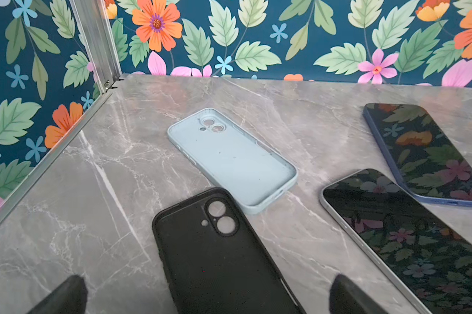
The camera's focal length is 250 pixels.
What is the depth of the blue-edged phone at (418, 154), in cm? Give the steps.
True size: about 14.3 cm
Edges: (377, 103), (459, 205)
Apparent size = sqrt((459 - 377)^2 + (205 - 103)^2) = 131 px
Depth = focal length * true size / apparent size = 250 * 14.3 / 131 = 27.3 cm
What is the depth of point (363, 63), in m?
0.414
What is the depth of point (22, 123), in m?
0.331
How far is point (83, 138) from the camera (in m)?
0.310
